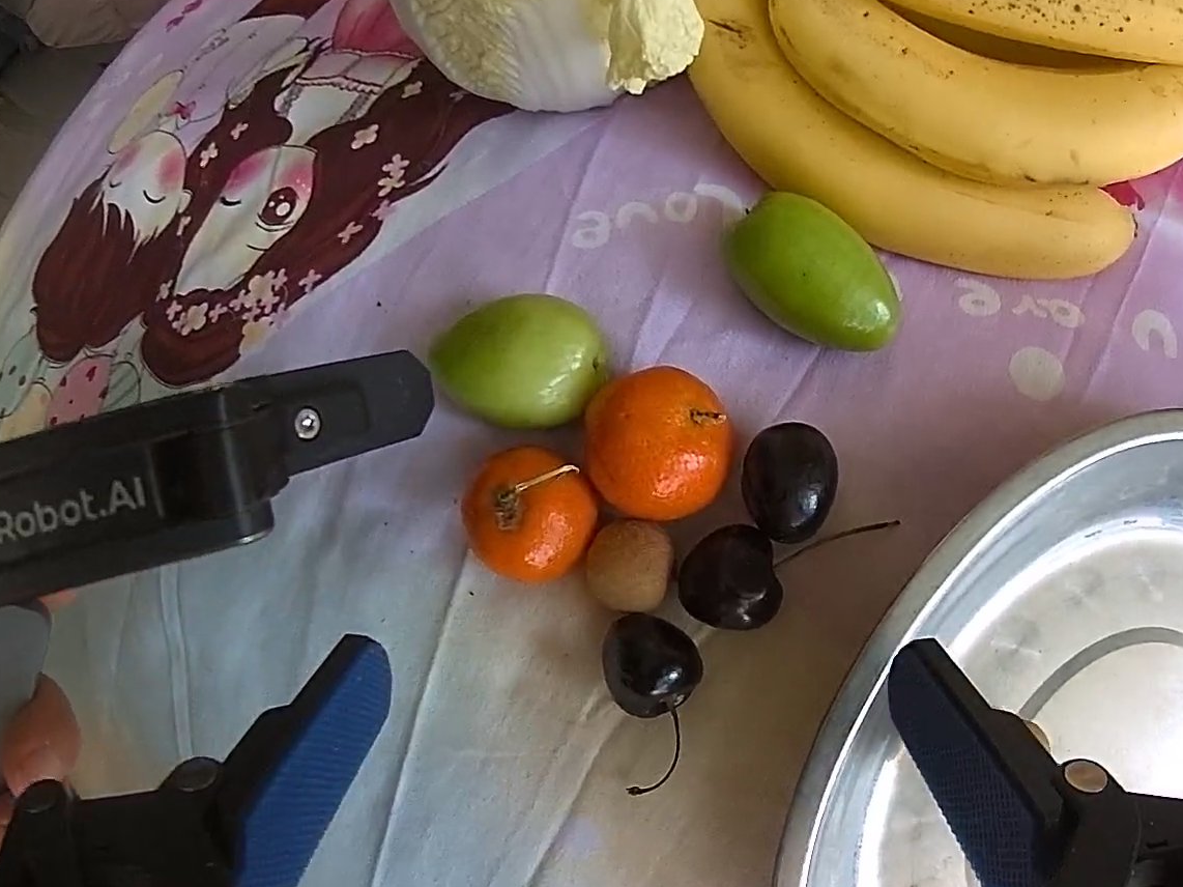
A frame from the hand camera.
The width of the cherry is three centimetres.
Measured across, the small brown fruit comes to two centimetres.
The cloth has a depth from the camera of seventeen centimetres.
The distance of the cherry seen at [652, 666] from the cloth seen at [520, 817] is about seven centimetres.
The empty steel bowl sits fifteen centimetres from the camera.
